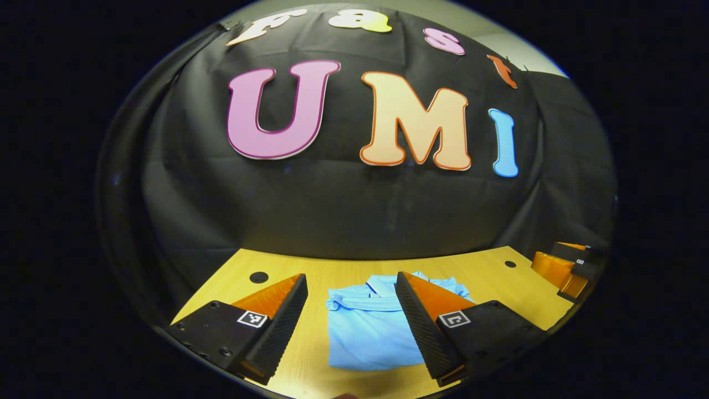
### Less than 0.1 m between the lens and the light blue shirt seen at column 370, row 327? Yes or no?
No

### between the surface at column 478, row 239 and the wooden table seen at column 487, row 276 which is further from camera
It would be the surface at column 478, row 239.

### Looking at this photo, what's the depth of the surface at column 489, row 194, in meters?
The surface at column 489, row 194 sits about 0.464 m away.

